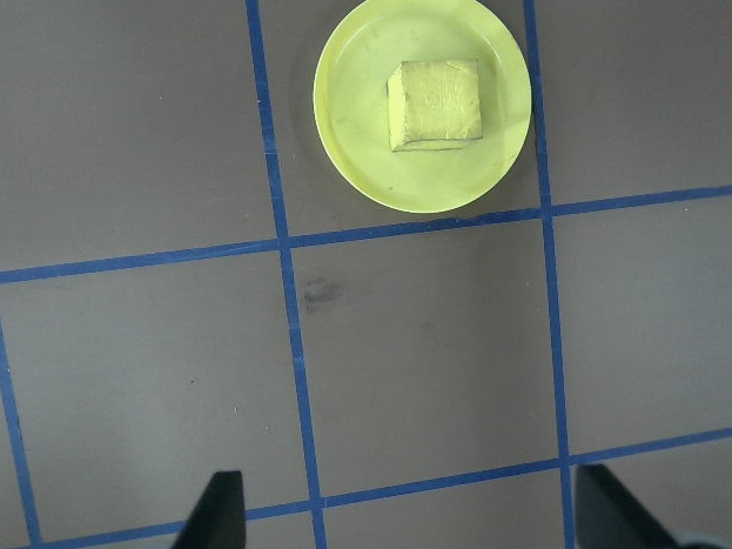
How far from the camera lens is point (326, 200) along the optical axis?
1.532 feet

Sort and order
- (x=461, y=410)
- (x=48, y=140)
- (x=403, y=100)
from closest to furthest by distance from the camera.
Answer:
(x=403, y=100) → (x=48, y=140) → (x=461, y=410)

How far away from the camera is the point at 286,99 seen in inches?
17.91

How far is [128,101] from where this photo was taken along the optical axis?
1.446ft

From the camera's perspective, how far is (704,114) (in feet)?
1.64

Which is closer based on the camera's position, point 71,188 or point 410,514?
point 71,188

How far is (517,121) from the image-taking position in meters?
0.47

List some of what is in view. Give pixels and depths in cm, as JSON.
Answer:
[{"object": "yellow block", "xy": [435, 104], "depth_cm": 40.8}]

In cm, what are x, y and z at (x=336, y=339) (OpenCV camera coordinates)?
(-2.6, 5.7, 48.1)

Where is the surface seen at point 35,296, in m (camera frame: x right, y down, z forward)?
(-0.273, 0.018, 0.448)

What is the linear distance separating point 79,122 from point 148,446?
0.28 metres

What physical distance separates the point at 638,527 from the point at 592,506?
21 millimetres

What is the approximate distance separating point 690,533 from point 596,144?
0.40m

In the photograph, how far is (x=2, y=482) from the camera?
0.46 m

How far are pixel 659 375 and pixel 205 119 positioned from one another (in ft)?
1.57

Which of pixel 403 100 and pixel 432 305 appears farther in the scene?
pixel 432 305

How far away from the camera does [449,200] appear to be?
46.5cm

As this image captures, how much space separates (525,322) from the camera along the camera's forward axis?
499 mm
